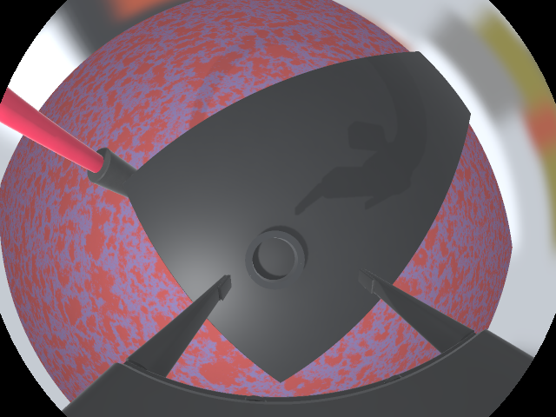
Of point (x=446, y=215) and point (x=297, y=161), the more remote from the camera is point (x=446, y=215).
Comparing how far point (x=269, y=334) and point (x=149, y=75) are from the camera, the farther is point (x=149, y=75).
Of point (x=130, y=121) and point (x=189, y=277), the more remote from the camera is point (x=130, y=121).
